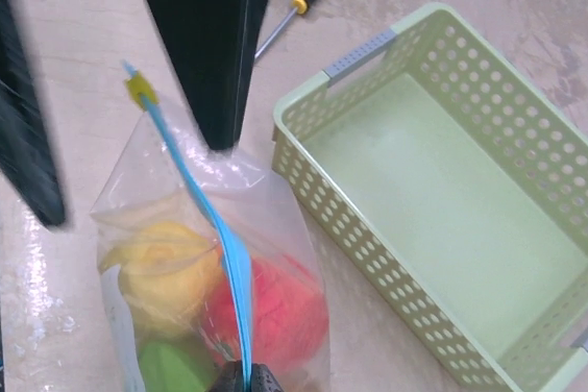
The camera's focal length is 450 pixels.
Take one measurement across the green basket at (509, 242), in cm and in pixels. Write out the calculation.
Actual size: about 21.7 cm
Edges: (378, 290), (554, 108)
Size in pixels = sqrt((554 - 378)^2 + (290 - 108)^2) = 253 px
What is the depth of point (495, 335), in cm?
40.4
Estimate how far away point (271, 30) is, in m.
0.475
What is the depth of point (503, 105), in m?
0.414
